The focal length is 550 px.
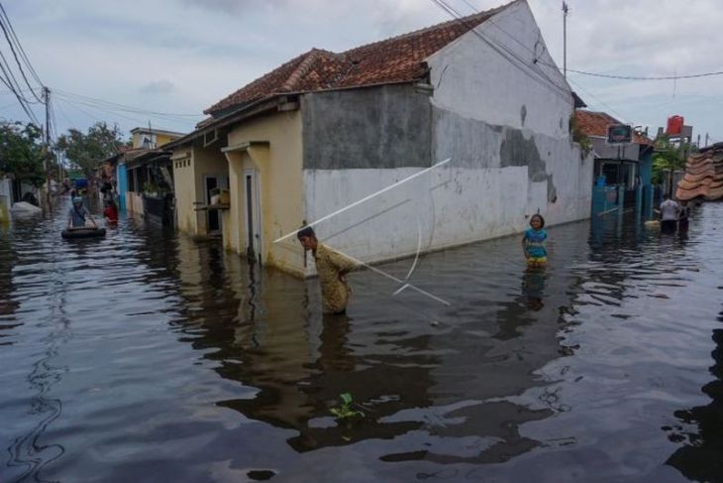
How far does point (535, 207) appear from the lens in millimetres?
19297

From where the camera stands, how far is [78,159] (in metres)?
64.8

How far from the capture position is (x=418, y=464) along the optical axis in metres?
3.93

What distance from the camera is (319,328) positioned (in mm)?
7355

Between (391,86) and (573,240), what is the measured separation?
8.37m

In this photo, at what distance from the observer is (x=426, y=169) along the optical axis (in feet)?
43.4

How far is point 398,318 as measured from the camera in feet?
25.6

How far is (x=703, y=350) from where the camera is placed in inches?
249

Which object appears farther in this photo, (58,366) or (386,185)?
(386,185)

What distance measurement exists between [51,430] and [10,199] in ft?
120

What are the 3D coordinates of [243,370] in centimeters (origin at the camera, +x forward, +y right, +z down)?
(586, -127, 138)

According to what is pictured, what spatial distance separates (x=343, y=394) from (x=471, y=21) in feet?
45.4

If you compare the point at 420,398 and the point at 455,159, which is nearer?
the point at 420,398

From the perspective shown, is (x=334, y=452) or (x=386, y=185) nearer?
(x=334, y=452)

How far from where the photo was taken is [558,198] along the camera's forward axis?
21266mm

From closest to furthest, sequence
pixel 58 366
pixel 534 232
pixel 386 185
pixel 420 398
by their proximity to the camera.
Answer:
pixel 420 398 < pixel 58 366 < pixel 534 232 < pixel 386 185

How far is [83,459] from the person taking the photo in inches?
160

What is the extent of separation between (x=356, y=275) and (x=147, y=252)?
7.03 meters

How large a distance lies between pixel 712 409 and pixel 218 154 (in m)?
15.1

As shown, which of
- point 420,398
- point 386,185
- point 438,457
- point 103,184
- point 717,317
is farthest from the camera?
point 103,184

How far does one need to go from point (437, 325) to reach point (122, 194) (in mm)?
36053

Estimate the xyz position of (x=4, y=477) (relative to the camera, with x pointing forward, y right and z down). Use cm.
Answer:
(383, -250, 165)

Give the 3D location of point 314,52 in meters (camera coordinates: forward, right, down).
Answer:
(16.91, -1.46, -5.86)
